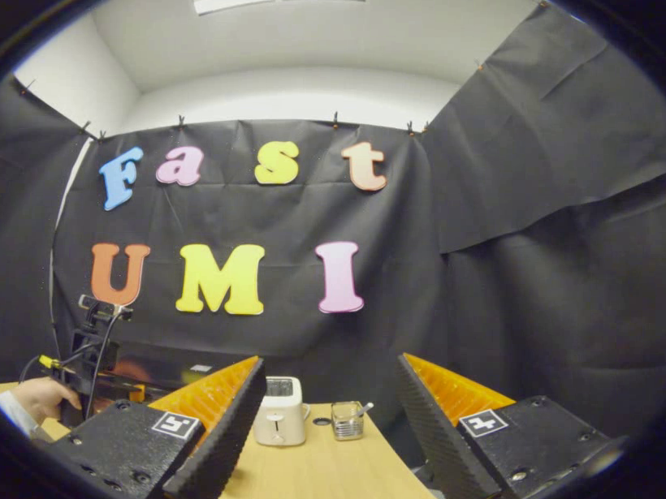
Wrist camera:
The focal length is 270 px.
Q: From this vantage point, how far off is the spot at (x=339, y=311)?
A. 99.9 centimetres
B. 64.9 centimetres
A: A
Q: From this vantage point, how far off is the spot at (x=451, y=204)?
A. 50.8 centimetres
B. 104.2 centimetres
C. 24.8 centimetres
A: B
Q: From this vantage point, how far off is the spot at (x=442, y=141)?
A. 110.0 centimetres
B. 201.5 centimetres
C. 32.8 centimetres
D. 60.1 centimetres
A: A
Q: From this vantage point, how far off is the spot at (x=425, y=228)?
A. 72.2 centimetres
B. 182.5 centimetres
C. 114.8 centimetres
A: C
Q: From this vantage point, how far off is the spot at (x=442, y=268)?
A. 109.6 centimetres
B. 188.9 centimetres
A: A
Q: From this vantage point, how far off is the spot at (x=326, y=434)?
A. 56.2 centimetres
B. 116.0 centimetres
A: A
